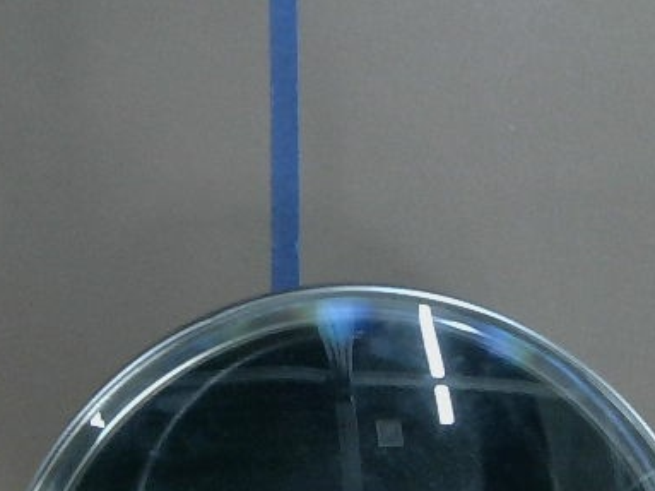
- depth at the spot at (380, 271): 28.4 cm
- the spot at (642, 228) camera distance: 28.6 cm
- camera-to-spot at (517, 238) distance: 28.5 cm
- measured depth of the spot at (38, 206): 28.7 cm
